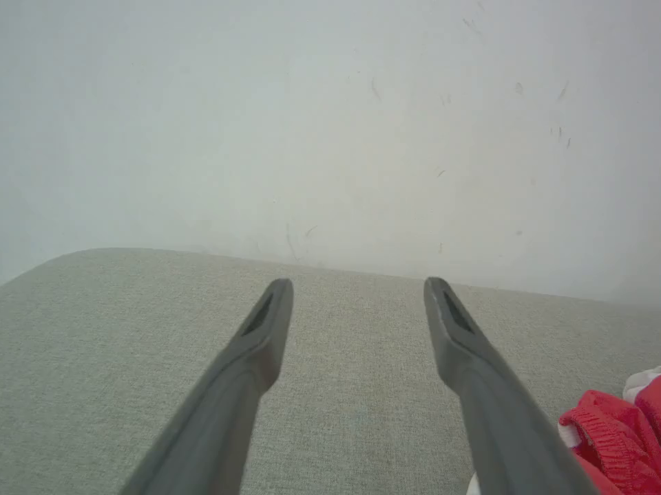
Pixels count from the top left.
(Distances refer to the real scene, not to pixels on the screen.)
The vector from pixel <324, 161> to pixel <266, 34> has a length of 19cm.
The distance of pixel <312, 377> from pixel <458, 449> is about 12cm.
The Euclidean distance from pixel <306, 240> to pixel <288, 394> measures 36cm.
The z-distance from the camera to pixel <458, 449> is 22cm.
